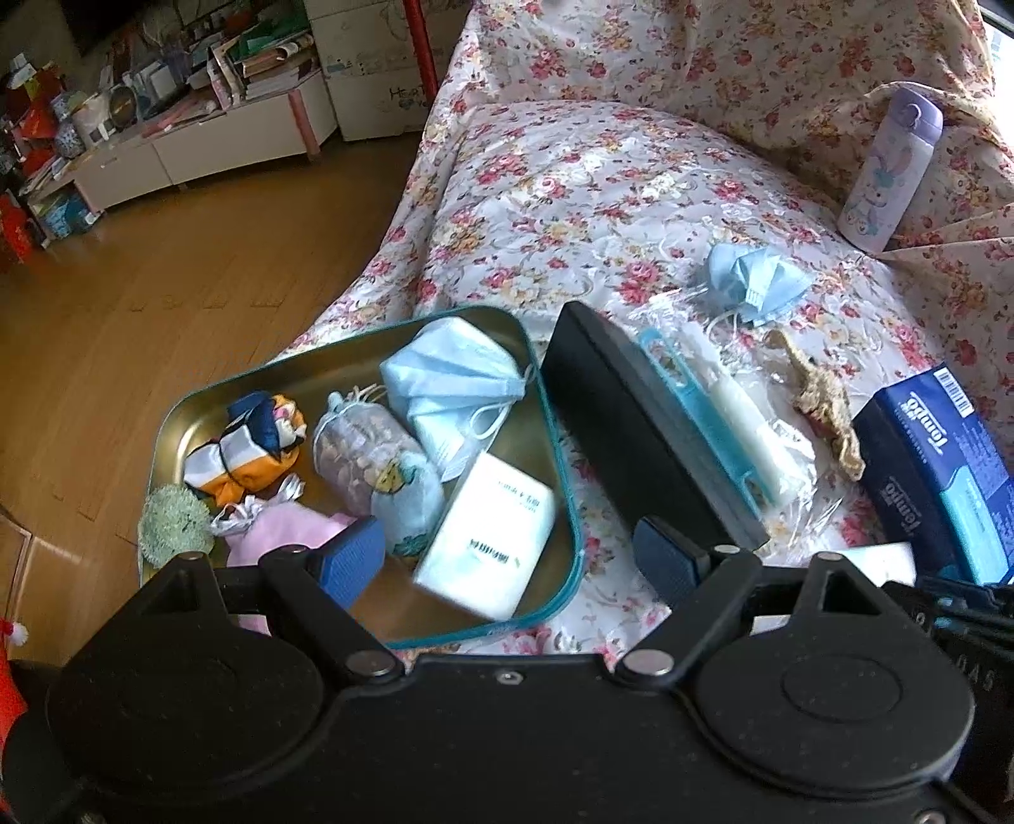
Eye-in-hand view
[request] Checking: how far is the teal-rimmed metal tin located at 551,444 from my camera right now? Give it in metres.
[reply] Roughly 0.246 m.
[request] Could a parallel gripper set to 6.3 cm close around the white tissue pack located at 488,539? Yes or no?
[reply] yes
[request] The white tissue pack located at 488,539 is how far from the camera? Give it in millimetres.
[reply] Its depth is about 215 mm.
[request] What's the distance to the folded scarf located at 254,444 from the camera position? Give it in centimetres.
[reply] About 26.0 cm.
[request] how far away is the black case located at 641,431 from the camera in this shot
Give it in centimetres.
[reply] It's about 21.8 cm away.
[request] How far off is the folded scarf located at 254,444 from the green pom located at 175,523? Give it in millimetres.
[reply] ~78 mm
